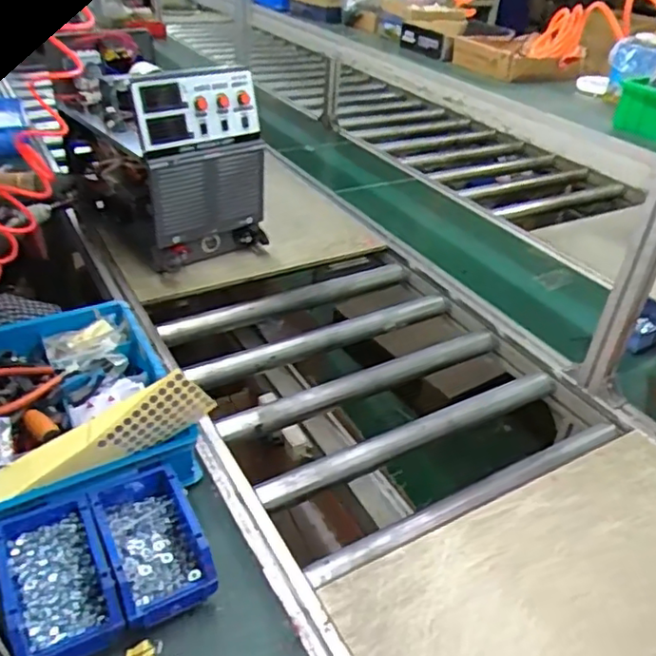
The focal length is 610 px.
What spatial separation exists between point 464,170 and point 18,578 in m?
1.826

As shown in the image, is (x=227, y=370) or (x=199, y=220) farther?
(x=199, y=220)

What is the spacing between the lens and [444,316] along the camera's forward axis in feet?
4.313

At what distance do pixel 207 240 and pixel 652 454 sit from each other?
908 millimetres

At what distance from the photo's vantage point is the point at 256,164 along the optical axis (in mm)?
1243

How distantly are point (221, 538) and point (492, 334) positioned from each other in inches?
27.03

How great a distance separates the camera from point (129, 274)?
50.49 inches

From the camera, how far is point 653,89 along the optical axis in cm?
97.0

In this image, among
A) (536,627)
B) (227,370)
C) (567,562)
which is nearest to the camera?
(536,627)

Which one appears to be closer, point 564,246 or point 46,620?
point 46,620

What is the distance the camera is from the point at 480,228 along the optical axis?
165.4cm

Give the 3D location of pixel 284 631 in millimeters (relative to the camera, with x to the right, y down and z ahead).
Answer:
(-48, 335, 678)

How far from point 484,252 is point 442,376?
517 millimetres

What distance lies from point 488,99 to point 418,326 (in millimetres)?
461

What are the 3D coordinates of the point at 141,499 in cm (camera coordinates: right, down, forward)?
(-22.7, 20.8, 74.5)

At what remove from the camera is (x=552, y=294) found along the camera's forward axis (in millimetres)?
1330

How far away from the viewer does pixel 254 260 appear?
4.340ft

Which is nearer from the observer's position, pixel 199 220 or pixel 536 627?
pixel 536 627

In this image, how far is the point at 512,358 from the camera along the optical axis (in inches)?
47.03

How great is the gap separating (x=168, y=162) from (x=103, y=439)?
1.899 ft

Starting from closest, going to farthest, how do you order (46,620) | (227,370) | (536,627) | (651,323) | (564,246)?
(46,620)
(536,627)
(227,370)
(651,323)
(564,246)

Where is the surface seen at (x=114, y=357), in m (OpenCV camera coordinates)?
(-0.318, 0.045, 0.915)

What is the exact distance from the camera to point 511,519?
0.833 meters
